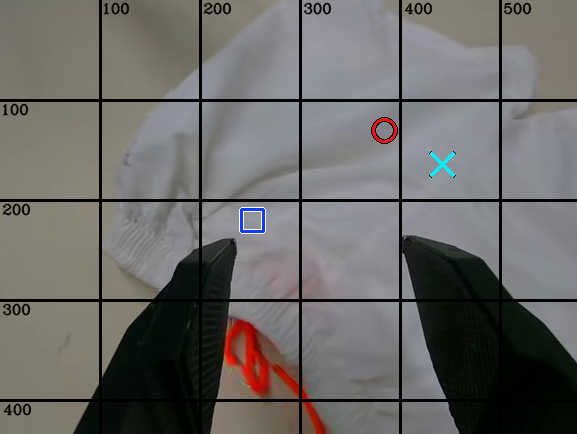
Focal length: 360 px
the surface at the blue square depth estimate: 23.0 cm.
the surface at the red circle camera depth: 28.3 cm.
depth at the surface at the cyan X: 27.4 cm.
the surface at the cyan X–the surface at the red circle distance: 5.2 cm.
